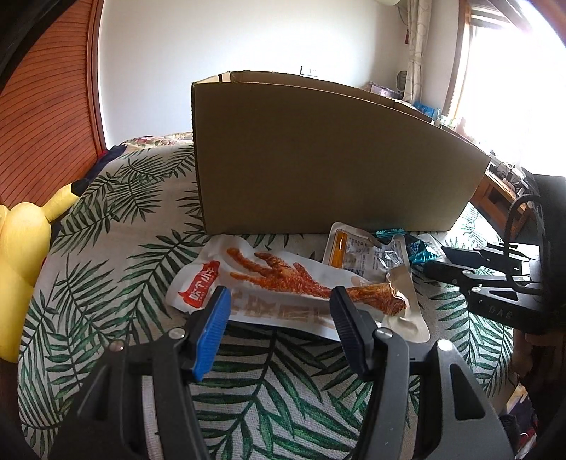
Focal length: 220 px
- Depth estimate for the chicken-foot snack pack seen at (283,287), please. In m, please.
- Maybe 0.129 m.
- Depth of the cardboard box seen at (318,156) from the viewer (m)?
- I'd estimate 0.137 m.
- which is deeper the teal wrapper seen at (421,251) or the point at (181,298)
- The teal wrapper seen at (421,251), by depth.
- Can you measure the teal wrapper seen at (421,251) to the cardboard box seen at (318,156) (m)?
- About 0.129 m apart.
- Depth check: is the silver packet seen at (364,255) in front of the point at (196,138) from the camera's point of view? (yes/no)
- No.
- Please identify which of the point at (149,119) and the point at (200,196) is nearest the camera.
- the point at (200,196)
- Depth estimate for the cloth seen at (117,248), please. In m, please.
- It's about 0.152 m away.
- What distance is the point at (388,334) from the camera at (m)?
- 0.070 m.
